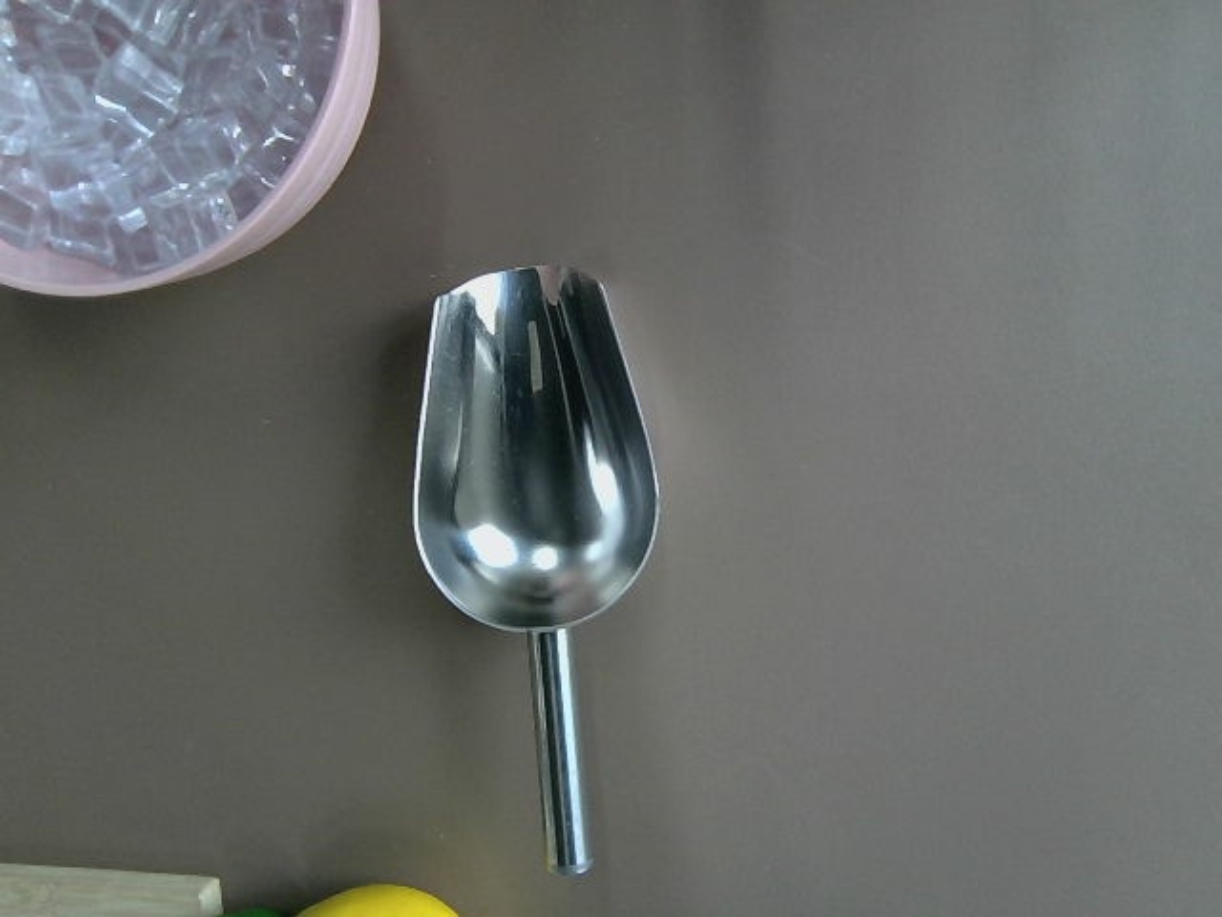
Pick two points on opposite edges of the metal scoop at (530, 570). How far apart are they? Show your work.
Actual size ≈ 8.3 cm
Opposite edges: (428, 570), (638, 570)
Size in pixels = 638 − 428 = 210 px
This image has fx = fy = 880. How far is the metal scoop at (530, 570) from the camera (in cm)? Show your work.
Depth = focal length × actual size / size in pixels = 880 × 8.3 / 210 = 34.8 cm
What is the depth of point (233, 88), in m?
0.324
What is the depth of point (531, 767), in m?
0.398
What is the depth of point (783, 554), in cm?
37.5
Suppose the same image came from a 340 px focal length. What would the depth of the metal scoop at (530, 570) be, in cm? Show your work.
Depth = focal length × actual size / size in pixels = 340 × 8.3 / 210 = 13.4 cm
